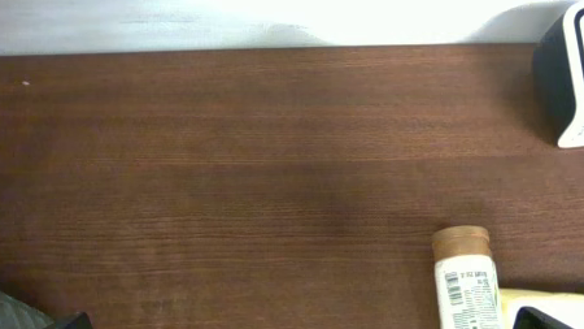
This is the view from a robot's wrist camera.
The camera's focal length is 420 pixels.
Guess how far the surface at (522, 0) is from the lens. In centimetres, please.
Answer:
It's 44.3 centimetres away.
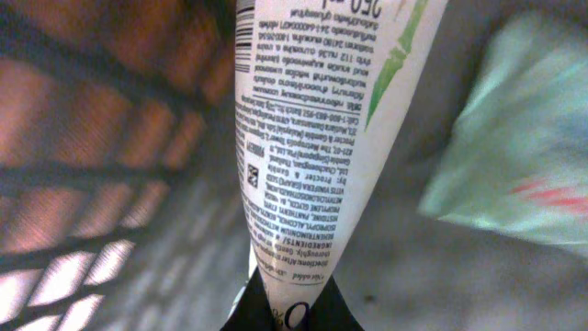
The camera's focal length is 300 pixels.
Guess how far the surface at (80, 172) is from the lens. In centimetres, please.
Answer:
It's 10.2 centimetres away.
